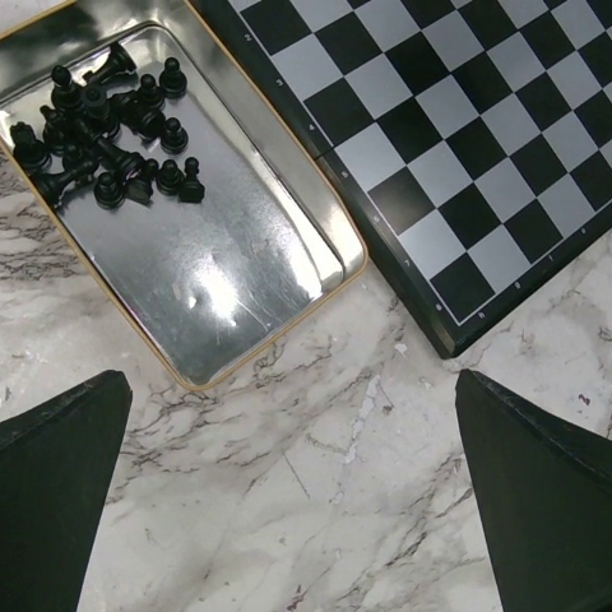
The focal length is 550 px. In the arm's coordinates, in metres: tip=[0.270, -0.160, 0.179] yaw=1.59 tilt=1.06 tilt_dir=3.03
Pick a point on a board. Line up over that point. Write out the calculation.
Board: pixel (494, 120)
Spot straight below the gripper: (235, 397)
Error right in the picture ~ 0.157 m
Error up in the picture ~ 0.174 m
Picture right, in the arm's axes = (cos(yaw), sin(yaw)) = (cos(1.59), sin(1.59)) = (-0.019, 1.000)
Picture up, in the arm's axes = (-sin(yaw), cos(yaw)) = (-1.000, -0.019)
Move = error right * picture right + error up * picture up = 0.157 * (-0.019, 1.000) + 0.174 * (-1.000, -0.019) = (-0.177, 0.154) m
New position = tip + move = (0.270, -0.160) + (-0.177, 0.154) = (0.093, -0.006) m
Length of the move = sqrt((-0.177)**2 + 0.154**2) = 0.235 m
Lined up to begin with (within 0.02 m)? 0.235 >= 0.02, so no
